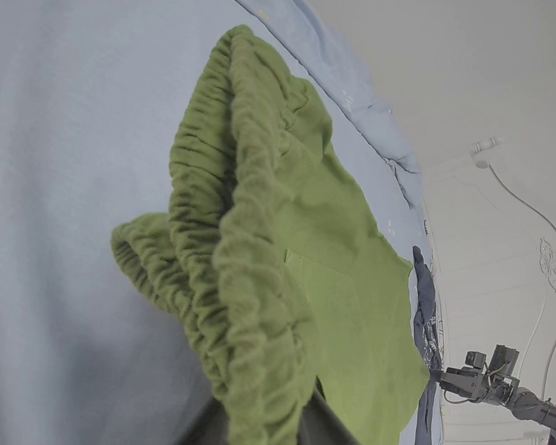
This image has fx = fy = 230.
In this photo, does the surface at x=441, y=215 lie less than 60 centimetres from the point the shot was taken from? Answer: No
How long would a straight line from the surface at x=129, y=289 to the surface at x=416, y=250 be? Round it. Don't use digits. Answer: Seventy-four centimetres
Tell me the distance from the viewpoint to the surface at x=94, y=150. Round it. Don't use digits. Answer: Nine centimetres
